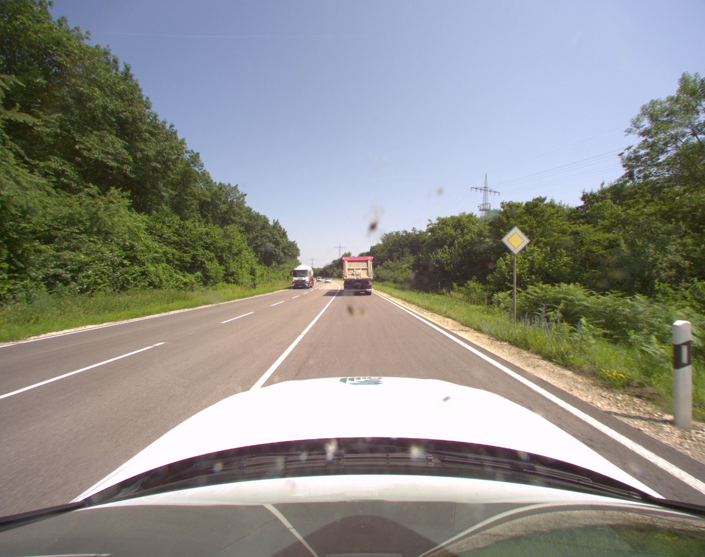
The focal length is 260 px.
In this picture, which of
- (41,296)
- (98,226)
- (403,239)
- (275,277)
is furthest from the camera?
(403,239)

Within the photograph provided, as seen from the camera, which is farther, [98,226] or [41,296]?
[98,226]

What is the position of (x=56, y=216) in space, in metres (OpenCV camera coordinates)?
(-16.08, -3.19, 14.08)

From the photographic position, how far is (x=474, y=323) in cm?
820

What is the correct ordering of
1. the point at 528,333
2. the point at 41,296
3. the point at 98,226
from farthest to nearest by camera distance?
the point at 98,226 → the point at 41,296 → the point at 528,333

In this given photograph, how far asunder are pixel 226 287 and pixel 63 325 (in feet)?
66.2

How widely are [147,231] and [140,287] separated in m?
6.11

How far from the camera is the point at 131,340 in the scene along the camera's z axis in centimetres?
681

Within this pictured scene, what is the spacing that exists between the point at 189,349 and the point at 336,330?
366 centimetres

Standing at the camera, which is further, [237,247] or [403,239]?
[403,239]

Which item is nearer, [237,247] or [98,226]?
[98,226]

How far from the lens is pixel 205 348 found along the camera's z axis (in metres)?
5.91

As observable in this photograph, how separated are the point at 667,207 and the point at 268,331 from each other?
2401 cm

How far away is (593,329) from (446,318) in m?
4.32

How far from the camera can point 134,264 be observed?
1727cm

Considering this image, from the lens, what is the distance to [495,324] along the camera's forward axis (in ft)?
23.6

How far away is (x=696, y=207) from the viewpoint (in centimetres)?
1522

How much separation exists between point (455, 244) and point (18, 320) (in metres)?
27.7

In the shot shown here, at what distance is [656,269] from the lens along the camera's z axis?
29.1ft

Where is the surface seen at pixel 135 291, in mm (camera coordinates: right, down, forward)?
(-13391, 865, 15907)

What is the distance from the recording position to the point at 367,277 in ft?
72.0

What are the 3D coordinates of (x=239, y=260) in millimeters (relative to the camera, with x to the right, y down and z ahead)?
(-13999, -1907, 31388)

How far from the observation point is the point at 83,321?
9.77 meters
